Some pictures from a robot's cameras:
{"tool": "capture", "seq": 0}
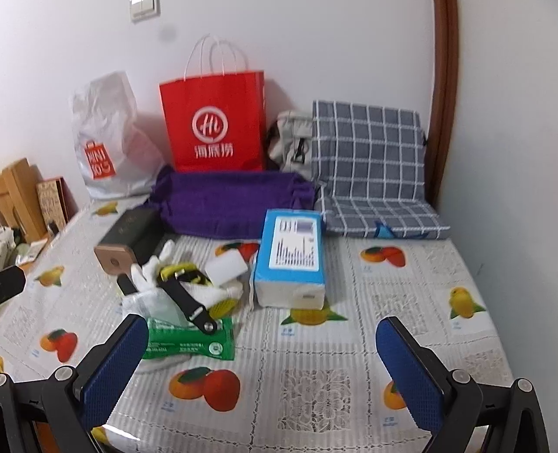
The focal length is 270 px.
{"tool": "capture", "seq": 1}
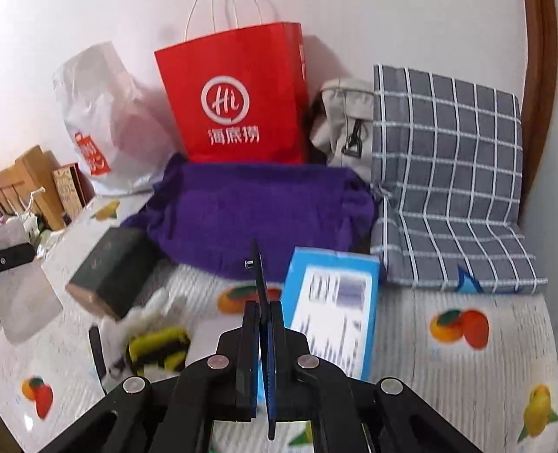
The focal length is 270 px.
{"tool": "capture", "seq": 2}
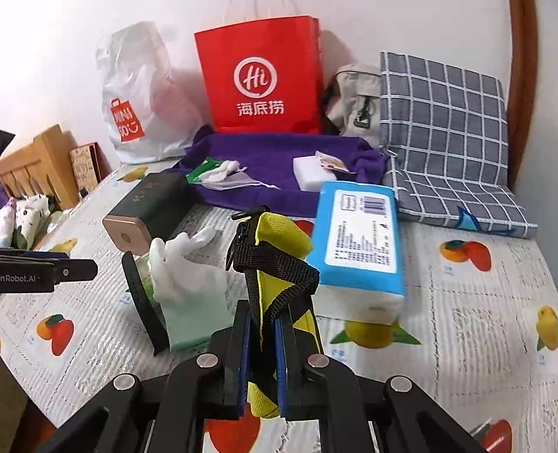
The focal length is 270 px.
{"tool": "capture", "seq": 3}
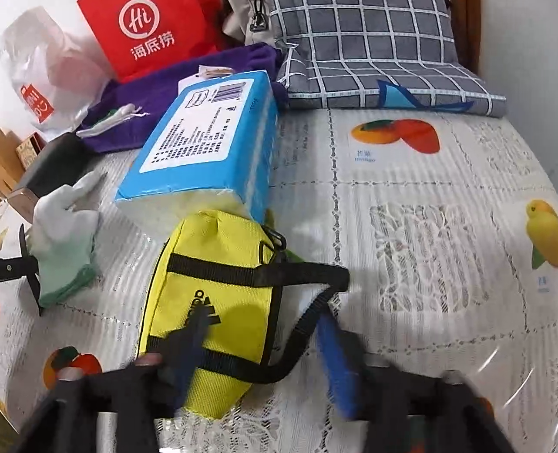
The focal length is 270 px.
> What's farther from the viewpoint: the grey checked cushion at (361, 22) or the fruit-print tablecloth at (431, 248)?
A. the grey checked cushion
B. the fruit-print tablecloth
A.
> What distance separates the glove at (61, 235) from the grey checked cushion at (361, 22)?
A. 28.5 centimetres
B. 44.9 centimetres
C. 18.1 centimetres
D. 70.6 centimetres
B.
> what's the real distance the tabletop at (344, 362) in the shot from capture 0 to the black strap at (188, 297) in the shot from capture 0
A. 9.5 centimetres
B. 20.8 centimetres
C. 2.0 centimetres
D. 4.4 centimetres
B.
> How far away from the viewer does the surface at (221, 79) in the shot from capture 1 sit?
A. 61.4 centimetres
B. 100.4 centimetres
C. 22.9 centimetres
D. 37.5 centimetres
D.
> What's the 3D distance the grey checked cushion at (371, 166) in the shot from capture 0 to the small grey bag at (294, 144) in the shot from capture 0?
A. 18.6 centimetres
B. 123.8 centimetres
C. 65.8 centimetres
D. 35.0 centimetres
A.
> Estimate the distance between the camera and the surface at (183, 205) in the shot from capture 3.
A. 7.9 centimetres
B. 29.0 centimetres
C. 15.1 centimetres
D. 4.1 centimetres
C.
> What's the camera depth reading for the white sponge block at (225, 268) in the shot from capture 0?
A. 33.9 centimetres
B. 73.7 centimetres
A.
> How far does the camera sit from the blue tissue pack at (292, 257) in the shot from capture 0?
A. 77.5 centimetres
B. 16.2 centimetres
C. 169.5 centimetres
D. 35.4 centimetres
D.
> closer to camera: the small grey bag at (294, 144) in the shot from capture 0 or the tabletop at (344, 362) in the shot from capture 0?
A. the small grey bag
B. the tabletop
B.
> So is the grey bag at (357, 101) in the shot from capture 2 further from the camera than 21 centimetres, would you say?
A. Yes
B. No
A.
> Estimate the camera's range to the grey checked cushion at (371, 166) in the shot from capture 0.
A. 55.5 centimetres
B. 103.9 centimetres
A.
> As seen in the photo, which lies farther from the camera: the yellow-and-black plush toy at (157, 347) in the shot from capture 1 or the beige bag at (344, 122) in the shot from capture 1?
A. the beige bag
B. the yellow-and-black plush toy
A.
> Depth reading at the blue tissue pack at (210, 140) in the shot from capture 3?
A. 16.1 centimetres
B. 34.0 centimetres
A.
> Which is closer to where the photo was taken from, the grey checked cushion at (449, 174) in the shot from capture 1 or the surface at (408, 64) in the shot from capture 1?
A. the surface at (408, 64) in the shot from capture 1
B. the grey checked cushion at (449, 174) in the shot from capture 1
B.
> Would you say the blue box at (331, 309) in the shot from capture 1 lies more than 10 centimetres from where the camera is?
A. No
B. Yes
B.
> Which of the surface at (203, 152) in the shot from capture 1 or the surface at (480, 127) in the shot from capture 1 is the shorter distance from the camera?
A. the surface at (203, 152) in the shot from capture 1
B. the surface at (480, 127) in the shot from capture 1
B.
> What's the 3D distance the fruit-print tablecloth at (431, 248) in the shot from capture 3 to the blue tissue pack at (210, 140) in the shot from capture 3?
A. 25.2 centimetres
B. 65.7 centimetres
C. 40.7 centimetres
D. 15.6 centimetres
D.
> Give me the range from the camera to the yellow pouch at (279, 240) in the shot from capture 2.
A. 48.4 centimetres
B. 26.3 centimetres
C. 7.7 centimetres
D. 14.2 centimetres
D.
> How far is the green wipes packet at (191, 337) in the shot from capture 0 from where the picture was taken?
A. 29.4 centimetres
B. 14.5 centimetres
A.
